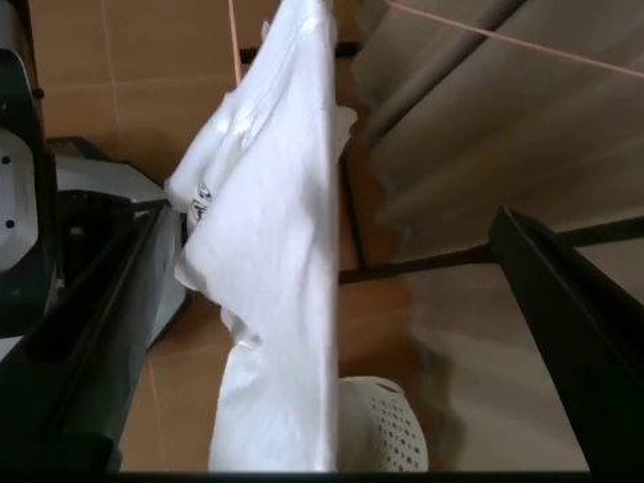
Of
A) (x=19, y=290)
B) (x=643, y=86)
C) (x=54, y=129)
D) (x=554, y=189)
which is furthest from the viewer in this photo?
(x=54, y=129)

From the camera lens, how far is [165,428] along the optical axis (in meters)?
1.23

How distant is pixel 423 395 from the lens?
1.43 meters

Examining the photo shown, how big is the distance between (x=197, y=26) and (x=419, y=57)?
27.63 inches

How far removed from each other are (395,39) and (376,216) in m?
0.52

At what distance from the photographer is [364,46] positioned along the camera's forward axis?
54.44 inches

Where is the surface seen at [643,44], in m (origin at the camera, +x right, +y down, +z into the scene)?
(0.408, -0.250, 0.563)

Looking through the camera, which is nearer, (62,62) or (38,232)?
(38,232)

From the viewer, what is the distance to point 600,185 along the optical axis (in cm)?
69.1

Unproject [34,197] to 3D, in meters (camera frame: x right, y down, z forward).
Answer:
(-0.274, -0.041, 0.394)

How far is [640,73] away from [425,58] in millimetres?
558

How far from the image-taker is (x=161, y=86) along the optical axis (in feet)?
4.18

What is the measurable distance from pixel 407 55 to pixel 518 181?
0.47 meters

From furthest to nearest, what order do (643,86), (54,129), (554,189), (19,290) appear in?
(54,129)
(554,189)
(643,86)
(19,290)

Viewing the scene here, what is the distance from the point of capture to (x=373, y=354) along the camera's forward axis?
4.506 feet

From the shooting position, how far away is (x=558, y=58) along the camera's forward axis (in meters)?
0.69

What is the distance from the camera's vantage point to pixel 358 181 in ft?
4.59

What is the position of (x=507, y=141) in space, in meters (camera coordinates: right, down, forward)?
(0.370, -0.199, 0.877)

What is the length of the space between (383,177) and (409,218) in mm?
159

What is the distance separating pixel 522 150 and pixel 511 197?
0.11m

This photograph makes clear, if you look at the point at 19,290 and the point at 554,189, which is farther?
the point at 554,189

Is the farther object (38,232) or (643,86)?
(643,86)

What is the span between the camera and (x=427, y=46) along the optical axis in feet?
3.41
